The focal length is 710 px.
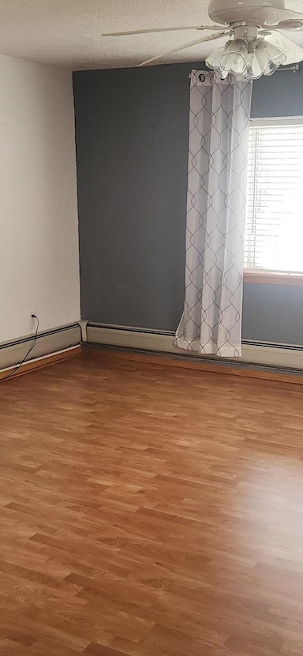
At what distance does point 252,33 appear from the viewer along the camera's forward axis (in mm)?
3170

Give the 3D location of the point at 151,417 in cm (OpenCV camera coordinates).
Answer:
(0, 58, 458)

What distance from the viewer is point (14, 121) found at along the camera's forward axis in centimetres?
548

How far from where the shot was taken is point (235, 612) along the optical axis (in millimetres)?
2487

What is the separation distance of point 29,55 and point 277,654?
14.8ft

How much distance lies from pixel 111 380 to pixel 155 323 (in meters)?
0.84

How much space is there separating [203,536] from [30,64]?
13.4 ft

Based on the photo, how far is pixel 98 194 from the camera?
6215 millimetres

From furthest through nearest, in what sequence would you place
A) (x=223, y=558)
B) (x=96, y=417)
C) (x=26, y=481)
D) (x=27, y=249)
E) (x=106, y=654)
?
(x=27, y=249), (x=96, y=417), (x=26, y=481), (x=223, y=558), (x=106, y=654)

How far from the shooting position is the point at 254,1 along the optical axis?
306 centimetres

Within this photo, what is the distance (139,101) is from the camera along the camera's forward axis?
5.86 meters

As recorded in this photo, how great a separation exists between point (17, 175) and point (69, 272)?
43.0 inches

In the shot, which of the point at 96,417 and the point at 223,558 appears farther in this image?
the point at 96,417

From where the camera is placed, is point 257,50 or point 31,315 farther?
point 31,315

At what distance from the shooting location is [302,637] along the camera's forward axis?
2354mm

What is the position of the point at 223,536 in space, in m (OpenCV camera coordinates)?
(0.31, 0.90, 3.04)

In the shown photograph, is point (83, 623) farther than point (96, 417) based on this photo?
No

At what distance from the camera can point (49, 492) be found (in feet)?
11.3

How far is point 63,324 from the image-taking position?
629 cm

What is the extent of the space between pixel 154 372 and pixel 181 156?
1.76 meters

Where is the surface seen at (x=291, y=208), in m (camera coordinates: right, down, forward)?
(1.05, -0.89, 5.35)

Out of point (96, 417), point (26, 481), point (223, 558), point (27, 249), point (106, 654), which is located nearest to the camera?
point (106, 654)

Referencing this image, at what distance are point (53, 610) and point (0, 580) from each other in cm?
30
